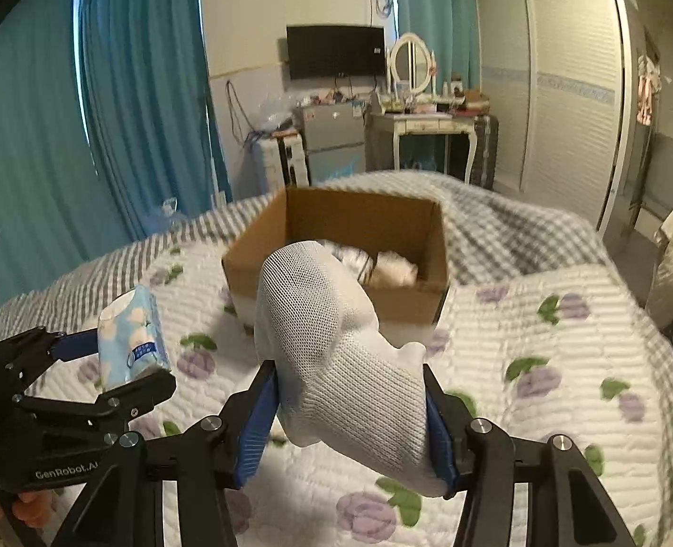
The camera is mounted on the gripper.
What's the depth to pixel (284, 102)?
Approximately 1658 mm.
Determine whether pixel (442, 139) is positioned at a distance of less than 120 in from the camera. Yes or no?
yes
